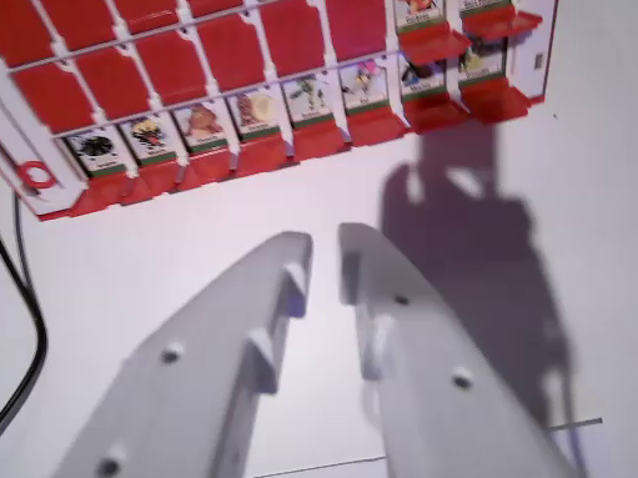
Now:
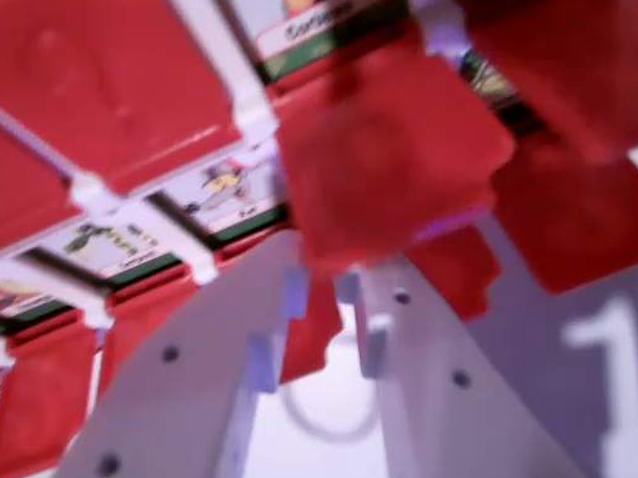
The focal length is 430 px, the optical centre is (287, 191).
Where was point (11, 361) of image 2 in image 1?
[239, 150]
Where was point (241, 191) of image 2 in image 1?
[366, 87]
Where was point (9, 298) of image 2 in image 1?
[250, 119]
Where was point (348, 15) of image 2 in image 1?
[427, 19]
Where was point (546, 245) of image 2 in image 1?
[483, 115]
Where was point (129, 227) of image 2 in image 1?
[318, 91]
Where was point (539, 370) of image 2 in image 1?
[482, 215]
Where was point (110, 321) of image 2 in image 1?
[291, 138]
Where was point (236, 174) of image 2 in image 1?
[368, 77]
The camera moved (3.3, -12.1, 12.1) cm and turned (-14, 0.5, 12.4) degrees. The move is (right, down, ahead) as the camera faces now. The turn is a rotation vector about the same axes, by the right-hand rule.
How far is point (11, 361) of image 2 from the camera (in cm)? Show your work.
Same point in image 1: (239, 150)
Lens distortion: small
Without the rotation = (239, 150) rotated by (14, -0.5, -12.4) degrees = (213, 53)
Disparity in y = 53 − 361 = -308 px
Pixels from centre = 53 − 191 = -138 px
Depth = (focal length × move down − pixels from centre × move ahead) ÷ disparity = (430 × (-12.1) − (-138) × 12.1) ÷ (-308) = (-5203 − (-1669.8)) ÷ (-308) = -3533.2 ÷ (-308) = 11.5 cm
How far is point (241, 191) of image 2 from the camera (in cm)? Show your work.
Same point in image 1: (366, 87)
Lens distortion: small
Without the rotation = (366, 87) rotated by (14, -0.5, -12.4) degrees = (331, -49)
Disparity in y = -49 − 191 = -240 px
Pixels from centre = -49 − 191 = -240 px
Depth = (focal length × move down − pixels from centre × move ahead) ÷ disparity = (430 × (-12.1) − (-240) × 12.1) ÷ (-240) = (-5203 − (-2904)) ÷ (-240) = -2299 ÷ (-240) = 9.6 cm
